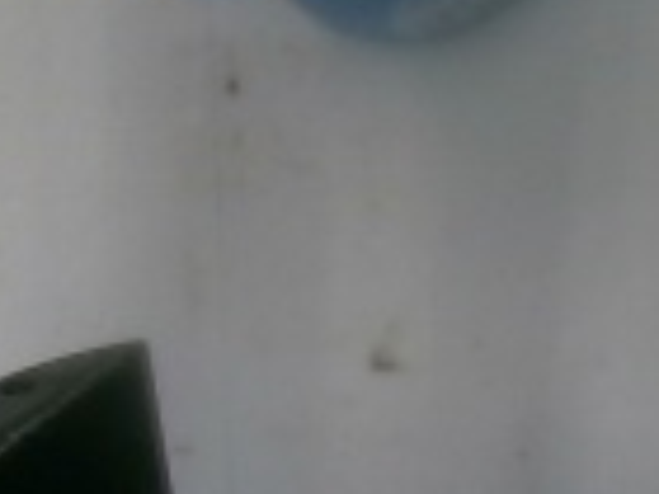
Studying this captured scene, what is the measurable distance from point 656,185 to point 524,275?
0.128 ft

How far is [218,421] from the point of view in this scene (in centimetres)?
27.4

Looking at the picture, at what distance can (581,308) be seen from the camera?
249 mm

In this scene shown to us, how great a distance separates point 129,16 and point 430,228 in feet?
0.279

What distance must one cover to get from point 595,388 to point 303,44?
4.31 inches

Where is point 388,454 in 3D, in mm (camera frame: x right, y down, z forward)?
(15, 54, 266)

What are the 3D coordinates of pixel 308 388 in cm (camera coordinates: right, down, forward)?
(-0.5, 3.6, 26.7)

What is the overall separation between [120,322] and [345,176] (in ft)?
0.226

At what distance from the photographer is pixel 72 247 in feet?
0.898

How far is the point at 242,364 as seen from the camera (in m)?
0.270

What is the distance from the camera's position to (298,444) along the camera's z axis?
0.270 meters

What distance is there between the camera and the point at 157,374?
27.4 centimetres

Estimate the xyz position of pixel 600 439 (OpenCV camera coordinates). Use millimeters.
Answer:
(69, 49, 253)

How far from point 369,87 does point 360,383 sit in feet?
0.242

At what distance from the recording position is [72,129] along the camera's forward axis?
269mm

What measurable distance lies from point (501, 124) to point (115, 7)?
94 mm

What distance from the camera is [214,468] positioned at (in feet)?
0.905

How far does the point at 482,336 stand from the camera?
25.5cm
